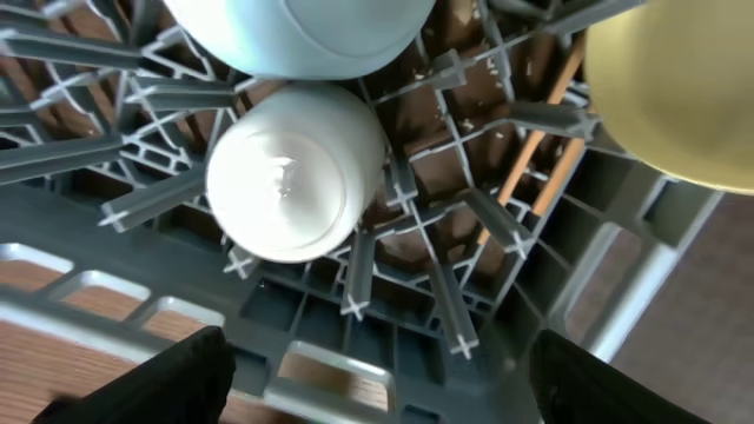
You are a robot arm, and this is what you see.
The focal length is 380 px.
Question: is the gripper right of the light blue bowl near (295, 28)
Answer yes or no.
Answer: Yes

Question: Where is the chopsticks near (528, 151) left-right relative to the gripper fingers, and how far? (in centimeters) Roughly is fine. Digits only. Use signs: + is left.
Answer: -9

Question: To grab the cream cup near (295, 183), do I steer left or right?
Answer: left

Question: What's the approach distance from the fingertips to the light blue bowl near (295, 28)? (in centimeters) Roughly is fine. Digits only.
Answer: 7

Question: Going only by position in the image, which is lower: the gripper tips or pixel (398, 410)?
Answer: Pixel (398, 410)

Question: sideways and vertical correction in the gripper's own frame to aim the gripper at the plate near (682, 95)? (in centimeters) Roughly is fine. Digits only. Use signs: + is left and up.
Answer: -13, 5

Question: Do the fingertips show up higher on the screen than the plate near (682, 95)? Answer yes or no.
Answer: No

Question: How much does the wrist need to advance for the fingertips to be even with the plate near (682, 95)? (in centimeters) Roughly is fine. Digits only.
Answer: 10

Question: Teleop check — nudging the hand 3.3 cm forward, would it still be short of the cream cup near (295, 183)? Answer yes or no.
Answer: Yes

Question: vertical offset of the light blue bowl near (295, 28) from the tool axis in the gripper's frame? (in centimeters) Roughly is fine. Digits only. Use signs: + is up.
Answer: 7

